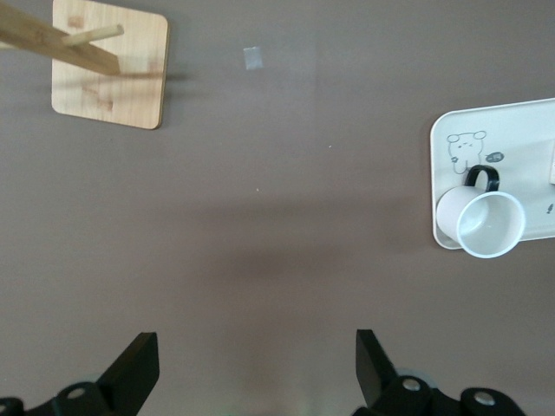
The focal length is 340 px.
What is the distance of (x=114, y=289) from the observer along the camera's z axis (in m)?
0.574

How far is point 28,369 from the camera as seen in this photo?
2.004 feet

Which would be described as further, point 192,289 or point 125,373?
point 192,289

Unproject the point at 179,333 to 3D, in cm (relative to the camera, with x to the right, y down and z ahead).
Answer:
(-17.9, 21.5, 59.3)

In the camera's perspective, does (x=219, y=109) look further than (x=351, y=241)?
No

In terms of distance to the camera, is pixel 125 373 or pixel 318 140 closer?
pixel 125 373

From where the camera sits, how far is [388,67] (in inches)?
19.33

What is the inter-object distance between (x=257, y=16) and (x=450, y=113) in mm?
318

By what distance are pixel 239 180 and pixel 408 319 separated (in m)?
0.377

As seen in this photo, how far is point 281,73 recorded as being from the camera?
1.619 ft

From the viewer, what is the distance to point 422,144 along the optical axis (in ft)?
1.695

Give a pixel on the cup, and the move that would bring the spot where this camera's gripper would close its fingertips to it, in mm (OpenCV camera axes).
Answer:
[491,224], offset (347, -42, 368)

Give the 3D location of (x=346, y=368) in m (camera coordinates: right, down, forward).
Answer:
(0.121, 0.286, 0.608)

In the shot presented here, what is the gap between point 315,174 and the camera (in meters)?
0.527

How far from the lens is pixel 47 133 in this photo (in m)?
0.514

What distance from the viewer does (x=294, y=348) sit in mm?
599

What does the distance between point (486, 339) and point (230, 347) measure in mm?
458

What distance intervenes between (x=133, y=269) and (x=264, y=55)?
40.1 centimetres
